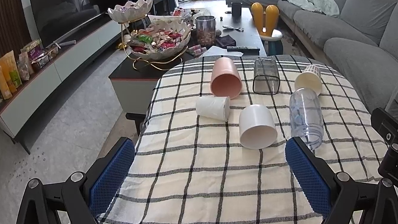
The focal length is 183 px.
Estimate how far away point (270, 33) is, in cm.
139.2
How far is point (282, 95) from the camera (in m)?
0.441
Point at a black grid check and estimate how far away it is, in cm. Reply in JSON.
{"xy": [211, 196], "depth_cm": 25.2}
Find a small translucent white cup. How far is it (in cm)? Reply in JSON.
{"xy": [213, 107], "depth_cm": 36.4}
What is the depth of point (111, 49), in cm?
202.2
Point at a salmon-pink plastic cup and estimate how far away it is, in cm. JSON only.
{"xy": [226, 79], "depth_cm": 43.5}
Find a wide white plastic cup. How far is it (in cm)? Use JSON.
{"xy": [257, 127], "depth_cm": 29.0}
